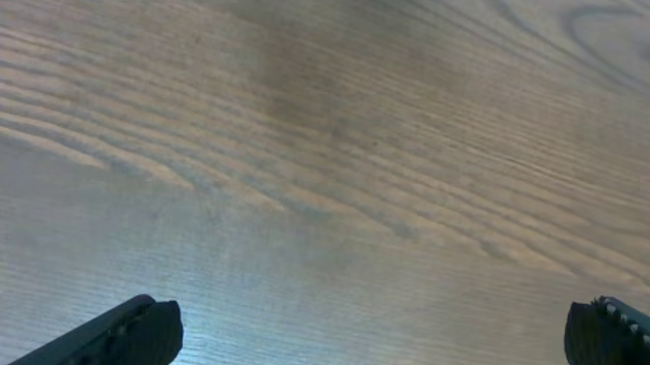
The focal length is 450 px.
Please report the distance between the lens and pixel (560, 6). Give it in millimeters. approximately 422 mm
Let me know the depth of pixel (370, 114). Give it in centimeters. approximately 38.0 cm
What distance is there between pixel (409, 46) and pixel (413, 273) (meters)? approximately 0.197 m
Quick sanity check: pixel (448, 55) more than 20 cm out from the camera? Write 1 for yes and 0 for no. 1
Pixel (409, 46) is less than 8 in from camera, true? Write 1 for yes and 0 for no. 0
